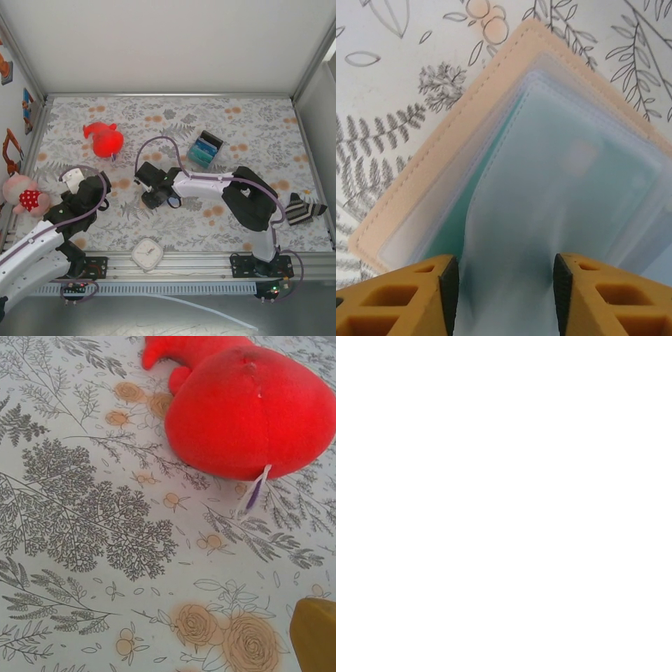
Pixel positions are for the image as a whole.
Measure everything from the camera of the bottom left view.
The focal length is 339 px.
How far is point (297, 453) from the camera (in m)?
0.234
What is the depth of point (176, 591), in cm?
24.1
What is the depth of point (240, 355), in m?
0.247
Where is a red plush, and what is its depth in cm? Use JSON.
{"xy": [239, 406], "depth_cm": 22.9}
